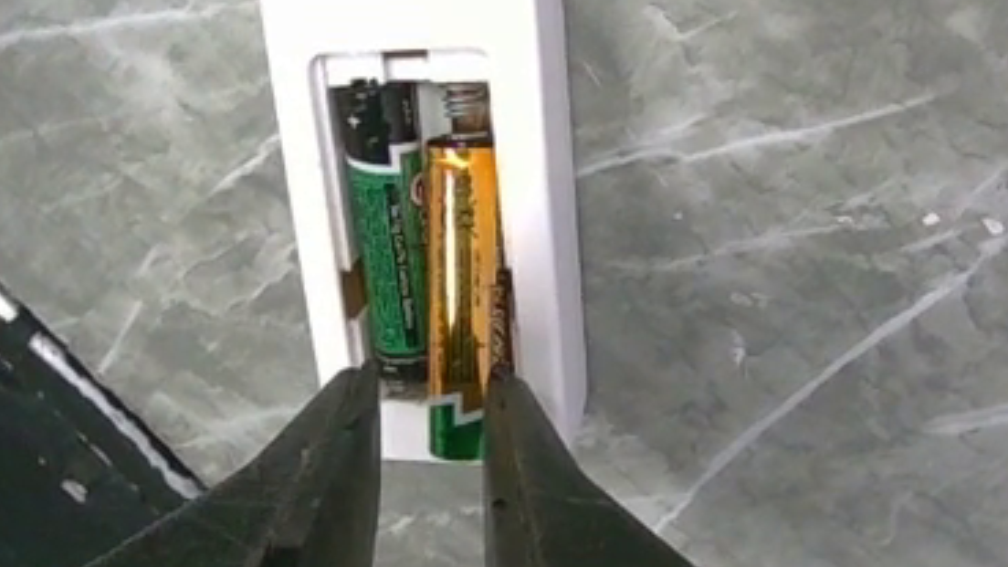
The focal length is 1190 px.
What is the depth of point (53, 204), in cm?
19.2
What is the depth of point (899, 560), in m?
0.182
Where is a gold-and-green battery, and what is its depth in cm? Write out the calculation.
Position in the image: (464, 182)
Edge pixels: (462, 86), (462, 458)
Span in the image = 458 − 86 = 372 px
True span ≈ 5.0 cm
Depth = focal length × true span / span in the image = 1190 × 5.0 / 372 = 16.0 cm
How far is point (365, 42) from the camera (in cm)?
14.6
